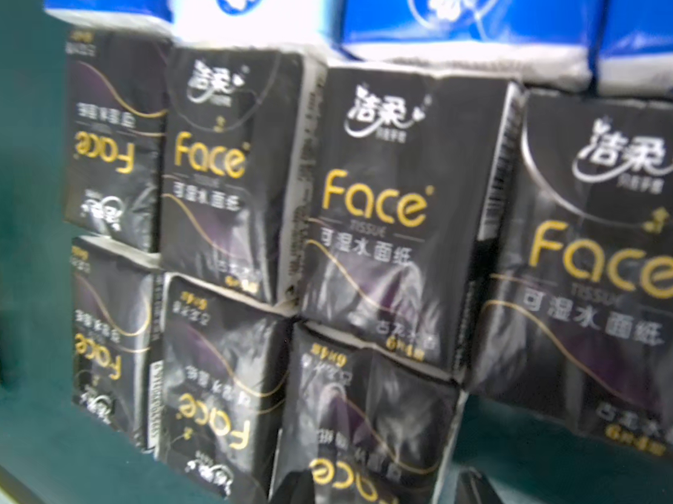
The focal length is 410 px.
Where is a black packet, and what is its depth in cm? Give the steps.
Location: (366, 417)
Opposite edges: (280, 448), (441, 489)
Span in pixels = √((441 − 280)² + (489 − 448)²) = 166 px
True span ≈ 4.5 cm
Depth = focal length × true span / span in pixels = 410 × 4.5 / 166 = 11.1 cm
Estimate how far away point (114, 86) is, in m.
0.125
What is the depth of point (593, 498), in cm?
10.4
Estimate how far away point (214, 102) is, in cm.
10.9
